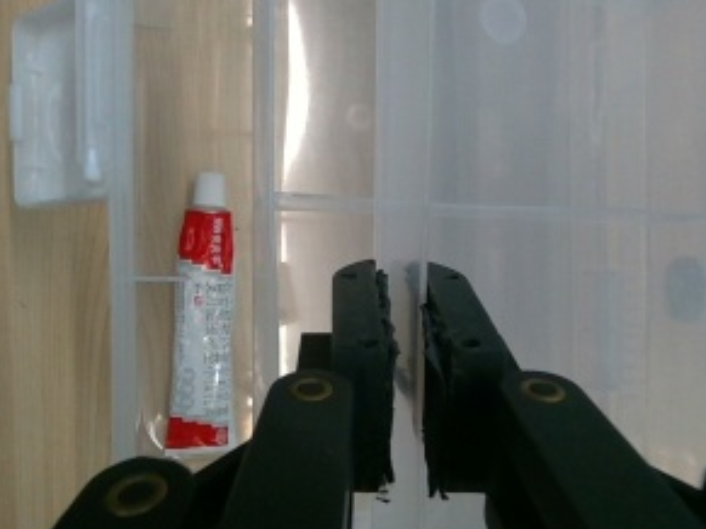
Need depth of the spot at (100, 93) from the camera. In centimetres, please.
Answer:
15.6 centimeters
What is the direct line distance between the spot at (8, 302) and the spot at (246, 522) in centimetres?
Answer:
22.8 centimeters
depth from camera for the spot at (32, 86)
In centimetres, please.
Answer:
18.5 centimeters
